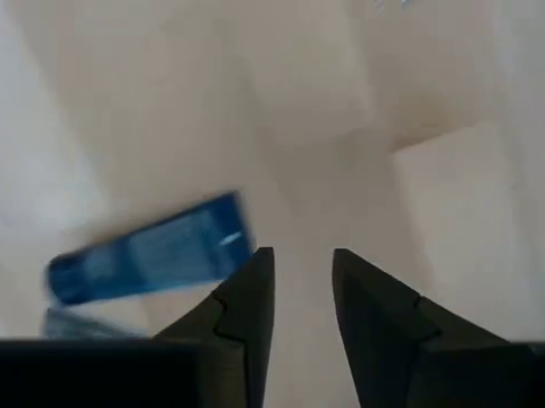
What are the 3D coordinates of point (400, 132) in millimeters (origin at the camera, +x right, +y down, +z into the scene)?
(55, -31, 158)

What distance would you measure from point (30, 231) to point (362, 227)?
186 millimetres

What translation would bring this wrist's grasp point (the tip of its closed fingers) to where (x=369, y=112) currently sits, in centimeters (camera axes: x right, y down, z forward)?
(3.1, -5.7, 4.9)

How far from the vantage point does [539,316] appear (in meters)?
0.175

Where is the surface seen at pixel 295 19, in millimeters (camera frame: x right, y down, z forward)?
(10, -76, 151)

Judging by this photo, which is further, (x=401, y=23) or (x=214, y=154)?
(x=214, y=154)

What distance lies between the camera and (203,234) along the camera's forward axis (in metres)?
0.178

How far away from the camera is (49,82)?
17.8 cm

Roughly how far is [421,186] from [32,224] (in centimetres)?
21.0

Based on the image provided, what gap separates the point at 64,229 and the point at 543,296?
24.9 centimetres

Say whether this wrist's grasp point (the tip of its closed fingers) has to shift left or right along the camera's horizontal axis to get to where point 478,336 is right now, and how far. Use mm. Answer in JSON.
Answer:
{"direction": "right", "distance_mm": 24}

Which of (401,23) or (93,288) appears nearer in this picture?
(401,23)

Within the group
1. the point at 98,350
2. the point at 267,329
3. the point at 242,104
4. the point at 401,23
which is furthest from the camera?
the point at 242,104

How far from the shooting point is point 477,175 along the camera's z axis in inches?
6.25

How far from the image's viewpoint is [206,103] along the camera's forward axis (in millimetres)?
169

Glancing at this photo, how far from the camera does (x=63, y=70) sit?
0.175m

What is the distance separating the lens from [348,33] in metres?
0.149

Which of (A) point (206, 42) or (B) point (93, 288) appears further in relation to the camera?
(B) point (93, 288)

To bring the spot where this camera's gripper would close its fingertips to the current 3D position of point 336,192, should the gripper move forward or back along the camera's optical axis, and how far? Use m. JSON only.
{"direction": "forward", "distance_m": 0.063}

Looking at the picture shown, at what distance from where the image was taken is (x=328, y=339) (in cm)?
20.0

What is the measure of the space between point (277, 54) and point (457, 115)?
7.9 cm

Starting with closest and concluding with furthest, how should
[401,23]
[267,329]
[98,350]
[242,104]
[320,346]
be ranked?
[98,350]
[267,329]
[401,23]
[242,104]
[320,346]

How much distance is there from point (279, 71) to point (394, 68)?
4.8cm

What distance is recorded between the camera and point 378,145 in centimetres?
16.2

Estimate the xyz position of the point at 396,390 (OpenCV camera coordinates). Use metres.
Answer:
(0.023, 0.034, 0.067)

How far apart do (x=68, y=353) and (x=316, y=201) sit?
0.148 meters

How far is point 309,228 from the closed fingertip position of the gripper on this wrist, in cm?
7.2
